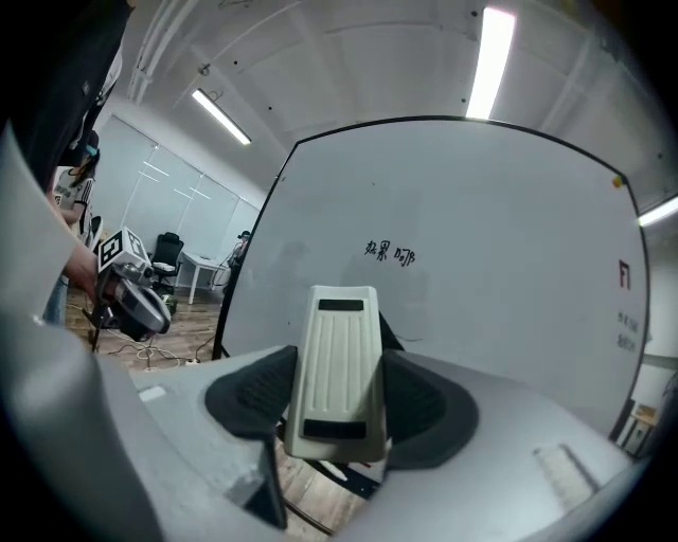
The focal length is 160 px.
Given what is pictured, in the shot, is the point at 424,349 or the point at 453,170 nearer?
the point at 424,349

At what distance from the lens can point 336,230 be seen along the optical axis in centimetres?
37.7

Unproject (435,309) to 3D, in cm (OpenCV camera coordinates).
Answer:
(16.4, 6.8, 24.6)

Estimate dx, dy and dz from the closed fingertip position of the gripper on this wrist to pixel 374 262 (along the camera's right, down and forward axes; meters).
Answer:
(0.077, -0.069, 0.209)

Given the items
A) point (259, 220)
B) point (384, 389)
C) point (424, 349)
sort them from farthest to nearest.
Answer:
point (259, 220)
point (424, 349)
point (384, 389)

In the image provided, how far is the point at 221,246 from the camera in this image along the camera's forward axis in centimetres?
338.7

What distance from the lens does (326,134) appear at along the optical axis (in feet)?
1.721

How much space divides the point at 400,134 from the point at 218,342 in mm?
972

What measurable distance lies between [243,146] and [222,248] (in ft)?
8.149

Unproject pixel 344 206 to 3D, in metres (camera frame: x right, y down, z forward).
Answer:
(0.013, -0.157, 0.384)

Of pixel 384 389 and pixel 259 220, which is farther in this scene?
pixel 259 220

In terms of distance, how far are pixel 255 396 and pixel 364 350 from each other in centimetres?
6.3

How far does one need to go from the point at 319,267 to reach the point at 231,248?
4247mm

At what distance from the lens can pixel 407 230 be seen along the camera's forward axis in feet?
0.981

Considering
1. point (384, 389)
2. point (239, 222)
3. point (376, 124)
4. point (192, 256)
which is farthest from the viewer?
point (239, 222)

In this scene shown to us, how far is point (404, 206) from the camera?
0.313m

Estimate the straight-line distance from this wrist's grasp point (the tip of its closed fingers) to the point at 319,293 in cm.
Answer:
3.7

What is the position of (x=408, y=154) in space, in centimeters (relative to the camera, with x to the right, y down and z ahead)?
(17.5, -29.6, 33.8)

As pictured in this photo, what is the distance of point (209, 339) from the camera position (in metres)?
1.705

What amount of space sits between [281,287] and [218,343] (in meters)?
0.433

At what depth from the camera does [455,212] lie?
0.862 feet

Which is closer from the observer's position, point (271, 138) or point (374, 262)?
point (374, 262)

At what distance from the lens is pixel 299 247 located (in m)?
0.421

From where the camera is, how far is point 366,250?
12.96 inches

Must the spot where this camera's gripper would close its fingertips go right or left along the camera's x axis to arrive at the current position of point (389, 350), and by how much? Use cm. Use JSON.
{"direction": "right", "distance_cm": 3.7}

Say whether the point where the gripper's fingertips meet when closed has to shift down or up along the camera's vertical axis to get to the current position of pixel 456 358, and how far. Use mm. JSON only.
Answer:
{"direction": "down", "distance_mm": 94}

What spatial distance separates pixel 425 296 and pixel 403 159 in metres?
0.337
